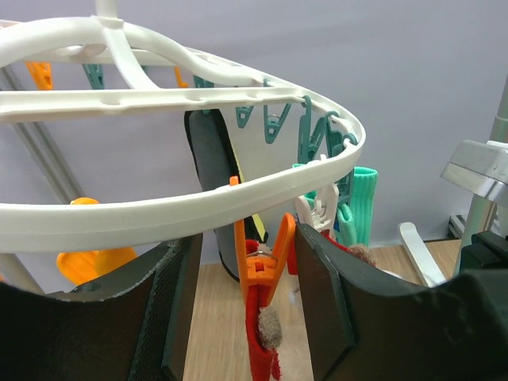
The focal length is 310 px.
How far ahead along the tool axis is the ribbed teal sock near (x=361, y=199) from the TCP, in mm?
112 millimetres ahead.
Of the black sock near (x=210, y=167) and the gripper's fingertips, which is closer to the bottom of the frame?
The gripper's fingertips are nearer the bottom of the frame than the black sock near (x=210, y=167).
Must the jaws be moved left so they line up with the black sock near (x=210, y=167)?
yes
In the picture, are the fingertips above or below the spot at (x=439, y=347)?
In the picture, the fingertips are above the spot at (x=439, y=347).
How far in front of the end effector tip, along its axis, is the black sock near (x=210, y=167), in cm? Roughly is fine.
Roughly 24 centimetres.
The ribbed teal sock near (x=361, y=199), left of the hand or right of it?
The ribbed teal sock near (x=361, y=199)? right.
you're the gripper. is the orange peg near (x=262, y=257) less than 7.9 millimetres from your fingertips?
no
